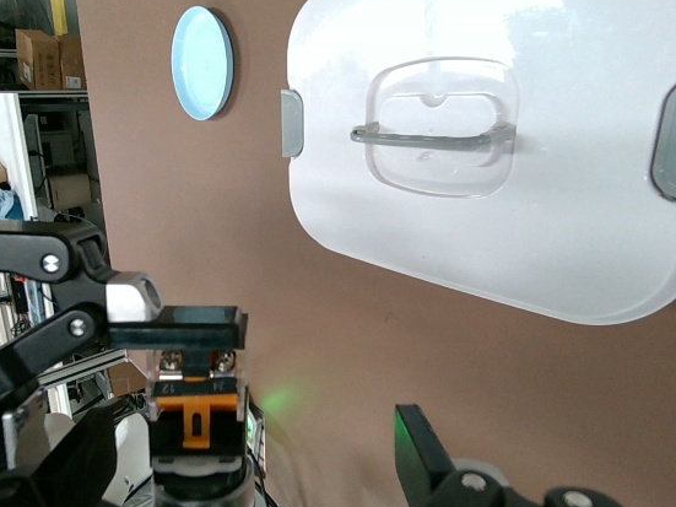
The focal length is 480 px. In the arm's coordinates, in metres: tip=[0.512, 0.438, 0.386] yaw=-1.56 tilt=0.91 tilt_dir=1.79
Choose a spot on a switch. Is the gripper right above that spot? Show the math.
Switch: pixel (199, 430)
Where the gripper would land: (255, 414)
Offset right in the image ≈ 0.008 m (measured in the arm's xy plane; from this camera angle, the point appears left of the landing spot)
Offset up in the image ≈ 0.012 m (measured in the arm's xy plane; from this camera angle, the point appears below the landing spot)
Image right, in the arm's axes = (cos(yaw), sin(yaw)) = (cos(-1.56), sin(-1.56)) = (0.011, -1.000)
Image up, in the arm's axes = (-sin(yaw), cos(yaw)) = (1.000, 0.011)
Move = offset right * image right + offset up * image up = 0.008 * (0.011, -1.000) + 0.012 * (1.000, 0.011) = (0.012, -0.008) m
Target = tip + move = (0.512, 0.438) + (0.012, -0.008) = (0.524, 0.430) m
Length of the move = sqrt(0.012^2 + (-0.008)^2) = 0.014 m
Lined up (within 0.02 m)? 0.014 < 0.02, so yes
